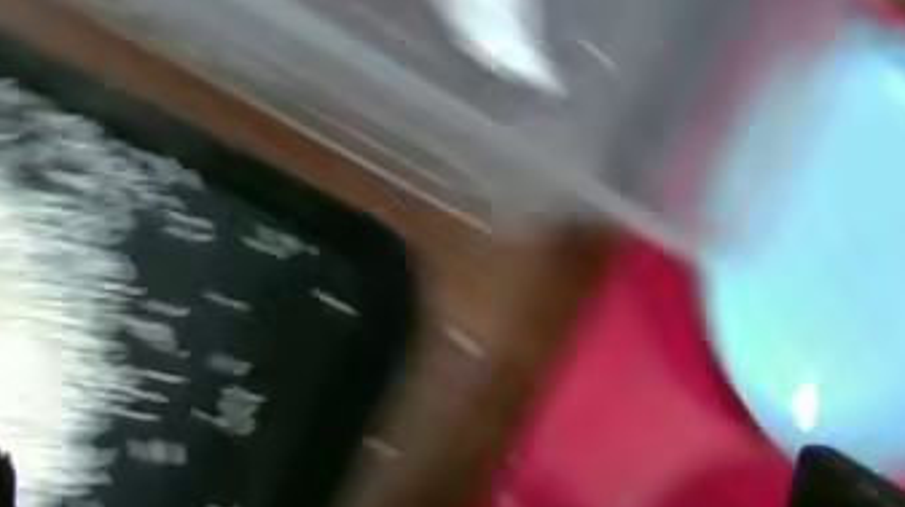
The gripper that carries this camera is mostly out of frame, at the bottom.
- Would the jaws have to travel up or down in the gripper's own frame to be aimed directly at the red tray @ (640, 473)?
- down
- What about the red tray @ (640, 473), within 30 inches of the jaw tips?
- yep
